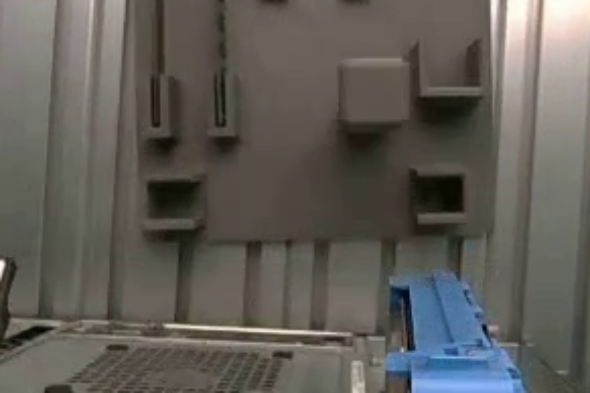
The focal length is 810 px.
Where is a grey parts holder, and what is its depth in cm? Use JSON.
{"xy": [313, 11], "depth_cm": 47.0}
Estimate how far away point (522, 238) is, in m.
0.486
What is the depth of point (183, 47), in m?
0.464
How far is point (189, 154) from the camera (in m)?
0.465
